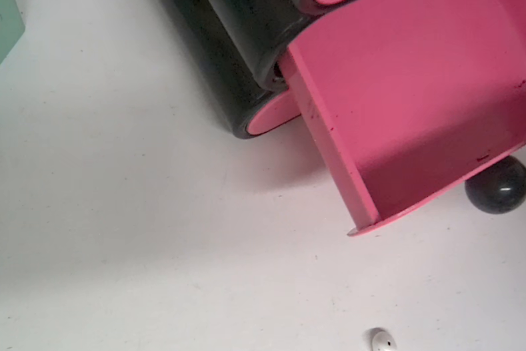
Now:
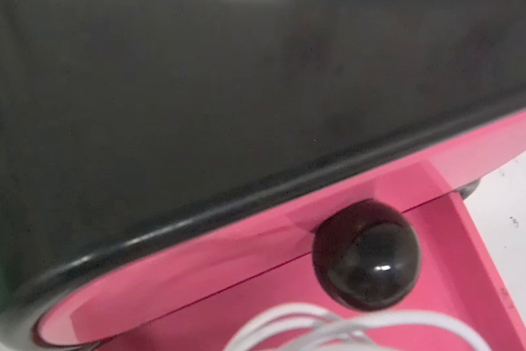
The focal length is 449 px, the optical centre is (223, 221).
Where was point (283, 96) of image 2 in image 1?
out of view
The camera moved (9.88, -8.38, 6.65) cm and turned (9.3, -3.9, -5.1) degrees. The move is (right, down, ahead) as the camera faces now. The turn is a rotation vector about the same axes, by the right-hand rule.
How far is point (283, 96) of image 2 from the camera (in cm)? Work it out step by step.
In image 1: out of view, so can't triangulate
Depth by eye ≈ 10.8 cm
